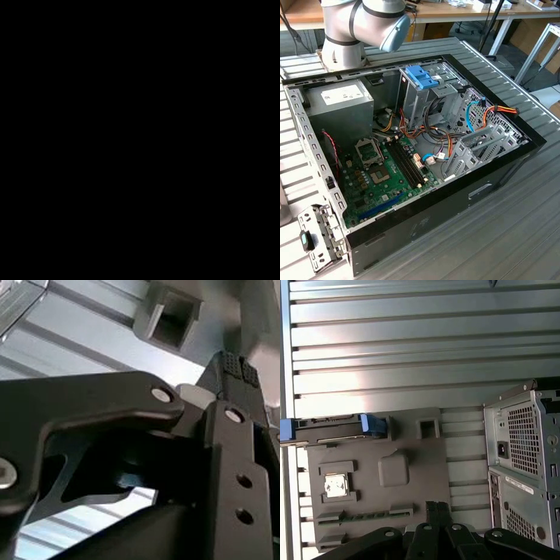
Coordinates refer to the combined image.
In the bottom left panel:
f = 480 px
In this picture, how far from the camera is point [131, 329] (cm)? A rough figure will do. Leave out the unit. 38
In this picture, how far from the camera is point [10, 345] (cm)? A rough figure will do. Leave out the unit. 40
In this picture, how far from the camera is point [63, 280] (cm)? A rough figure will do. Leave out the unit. 37
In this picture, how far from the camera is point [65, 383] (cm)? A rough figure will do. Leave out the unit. 10
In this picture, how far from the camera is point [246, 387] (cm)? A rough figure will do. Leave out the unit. 15
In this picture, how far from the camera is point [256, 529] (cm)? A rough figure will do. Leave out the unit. 8
